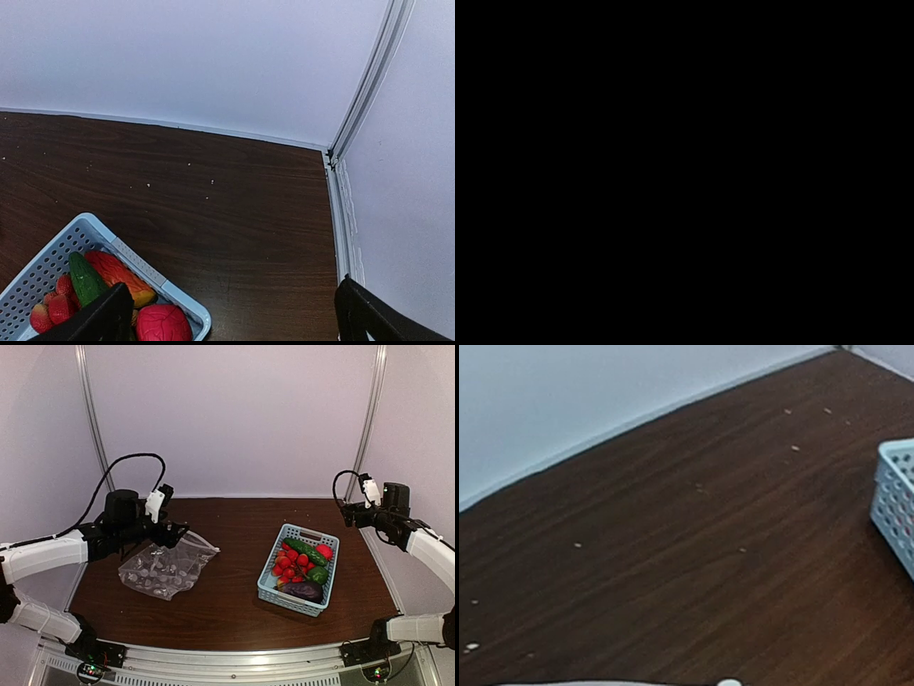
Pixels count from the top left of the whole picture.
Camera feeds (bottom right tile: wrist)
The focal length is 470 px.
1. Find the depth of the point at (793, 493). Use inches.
I'd say 19.1 in.
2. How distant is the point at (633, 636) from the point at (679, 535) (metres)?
Straight line: 0.119 m.
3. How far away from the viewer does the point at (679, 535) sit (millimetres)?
The depth is 442 mm.
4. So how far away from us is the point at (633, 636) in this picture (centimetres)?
The depth is 35.9 cm.
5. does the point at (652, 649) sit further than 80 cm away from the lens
nope
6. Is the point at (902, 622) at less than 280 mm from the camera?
nope
